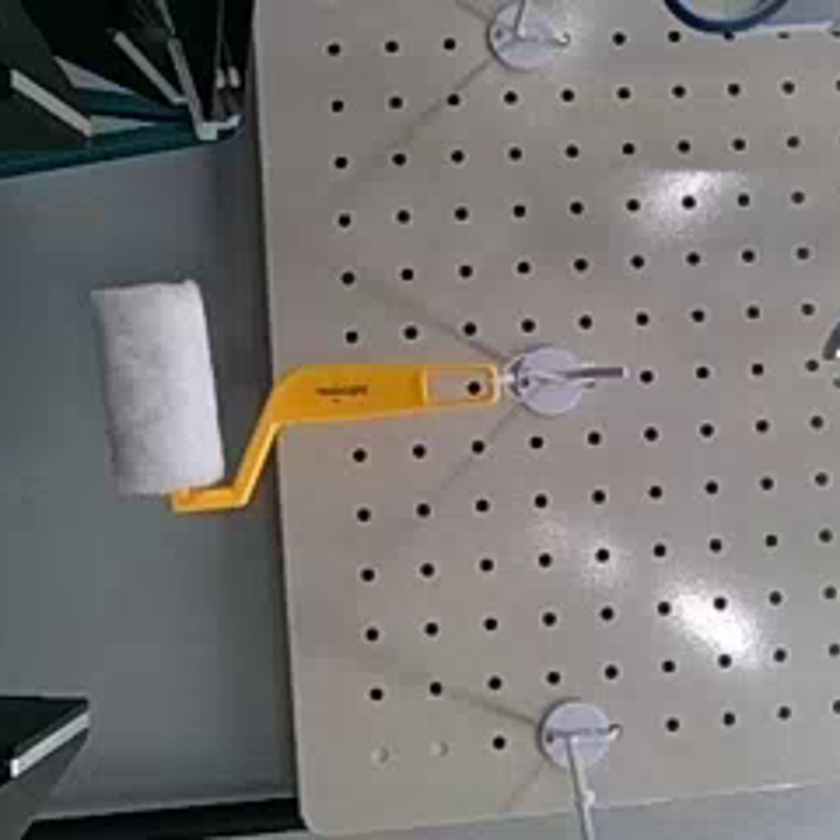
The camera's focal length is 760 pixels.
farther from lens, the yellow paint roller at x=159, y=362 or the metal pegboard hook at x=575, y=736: metal pegboard hook
